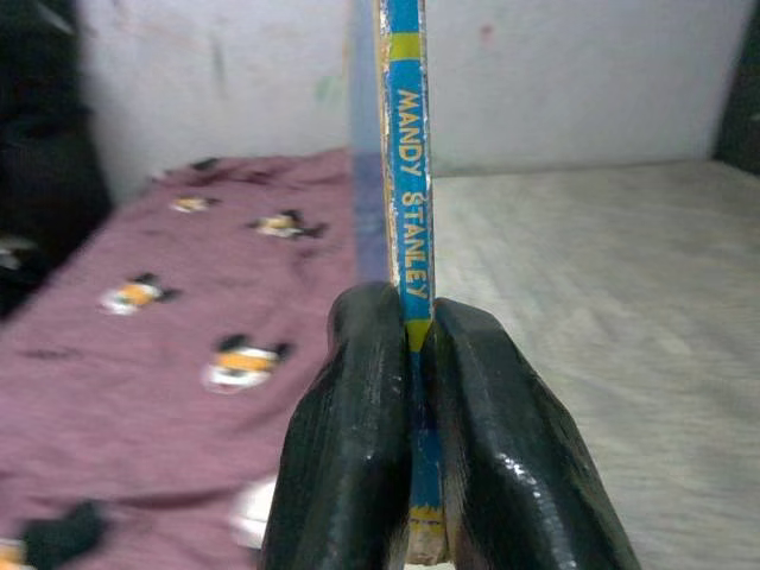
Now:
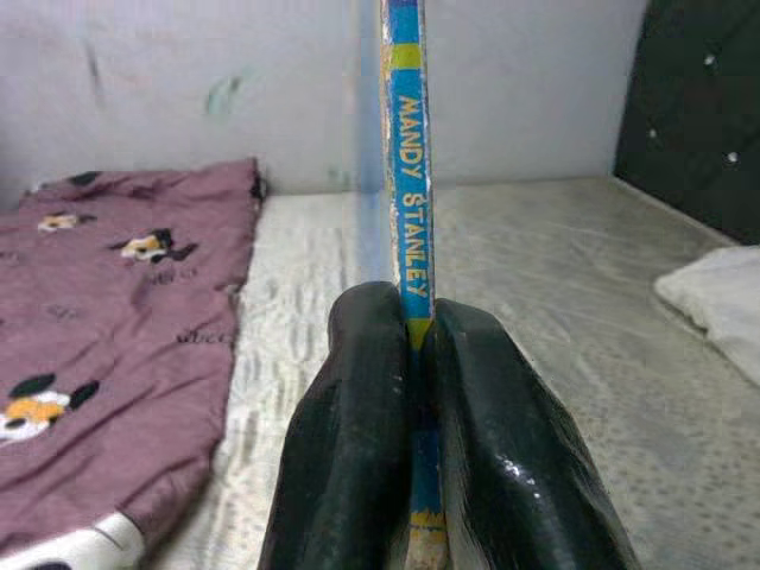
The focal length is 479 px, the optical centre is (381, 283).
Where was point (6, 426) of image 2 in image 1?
[231, 375]
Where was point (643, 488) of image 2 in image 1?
out of view
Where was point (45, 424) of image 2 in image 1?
[267, 374]
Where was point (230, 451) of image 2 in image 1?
hidden
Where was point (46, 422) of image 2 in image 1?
[266, 372]
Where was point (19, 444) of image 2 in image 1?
[250, 390]
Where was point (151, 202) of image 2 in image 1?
[268, 186]
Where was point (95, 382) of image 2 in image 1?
[292, 341]
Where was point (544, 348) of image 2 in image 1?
[699, 315]
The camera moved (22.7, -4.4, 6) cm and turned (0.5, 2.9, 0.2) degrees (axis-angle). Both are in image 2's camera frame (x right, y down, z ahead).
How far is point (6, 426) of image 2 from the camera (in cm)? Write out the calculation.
Same point in image 1: (231, 375)
Lens distortion: small
Without the rotation = (231, 375) rotated by (-0.5, -2.9, -0.2) degrees = (204, 382)
Shift in x = 204 - 6 = 198 px
Pixels from centre = 204 - 381 = -177 px
Depth = (focal length * move right - pixels from centre * move ahead) / shift = (479 * 22.7 - (-177) * 6) / 198 = (10873.3 - (-1062)) / 198 = 11935.3 / 198 = 60.3 cm
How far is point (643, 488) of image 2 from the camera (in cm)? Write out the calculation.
Same point in image 1: out of view, so can't triangulate
Depth: about 51.8 cm
